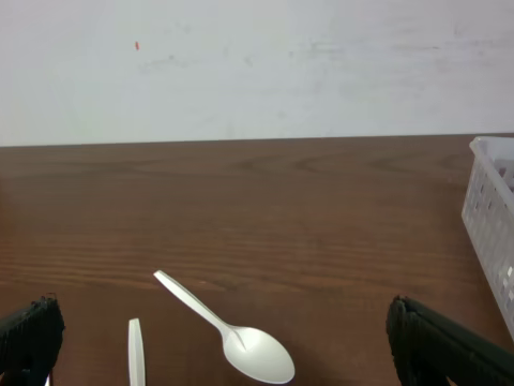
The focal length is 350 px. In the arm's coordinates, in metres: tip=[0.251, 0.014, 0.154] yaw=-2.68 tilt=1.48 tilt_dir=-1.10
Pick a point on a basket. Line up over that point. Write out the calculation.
Basket: pixel (512, 205)
Going straight down, the gripper lands: below the picture
Offset right in the picture ≈ 0.213 m
Offset up in the picture ≈ 0.153 m
Picture right, in the arm's axes = (cos(yaw), sin(yaw)) = (cos(-2.68), sin(-2.68)) = (-0.895, -0.445)
Picture up, in the arm's axes = (-sin(yaw), cos(yaw)) = (0.445, -0.895)
Move = offset right × picture right + offset up × picture up = 0.213 × (-0.895, -0.445) + 0.153 × (0.445, -0.895) = (-0.123, -0.232) m
Target = tip + move = (0.251, 0.014) + (-0.123, -0.232) = (0.128, -0.218) m
Distance to move = √((-0.123)² + (-0.232)²) = 0.263 m
Lined up already (within 0.02 m)? 0.263 ≥ 0.02, so no
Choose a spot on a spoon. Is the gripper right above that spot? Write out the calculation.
Spoon: pixel (257, 355)
Going straight down, the gripper lands: below the picture
Offset right in the picture ≈ 0.018 m
Offset up in the picture ≈ 0.094 m
Picture right, in the arm's axes = (cos(yaw), sin(yaw)) = (cos(-2.68), sin(-2.68)) = (-0.895, -0.445)
Picture up, in the arm's axes = (-sin(yaw), cos(yaw)) = (0.445, -0.895)
Move = offset right × picture right + offset up × picture up = 0.018 × (-0.895, -0.445) + 0.094 × (0.445, -0.895) = (0.026, -0.092) m
Target = tip + move = (0.251, 0.014) + (0.026, -0.092) = (0.277, -0.078) m
Distance to move = √(0.026² + (-0.092)²) = 0.096 m
Lined up (within 0.02 m)? 0.096 ≥ 0.02, so no
